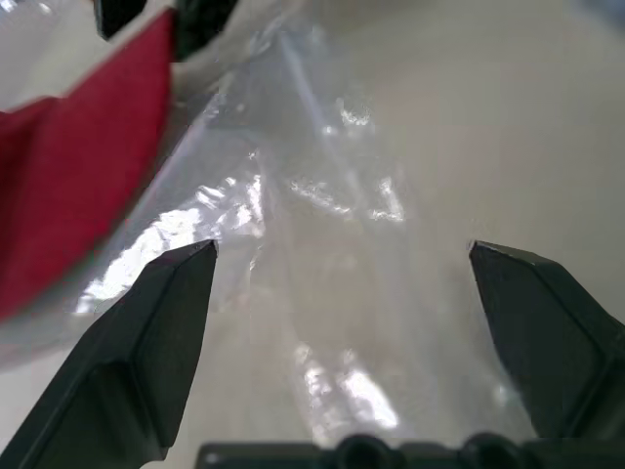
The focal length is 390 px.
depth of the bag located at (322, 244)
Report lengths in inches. Approx. 5.3 in
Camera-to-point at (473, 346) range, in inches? Approx. 4.0 in
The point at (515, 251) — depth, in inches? Approx. 3.5 in
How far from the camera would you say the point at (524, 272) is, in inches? Approx. 3.1 in
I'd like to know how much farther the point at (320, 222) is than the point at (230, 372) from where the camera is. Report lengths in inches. Approx. 0.9 in
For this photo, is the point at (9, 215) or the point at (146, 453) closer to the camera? The point at (146, 453)
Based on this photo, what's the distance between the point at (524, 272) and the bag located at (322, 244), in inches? Approx. 2.8 in
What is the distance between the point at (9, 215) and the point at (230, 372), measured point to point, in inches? Approx. 6.7 in
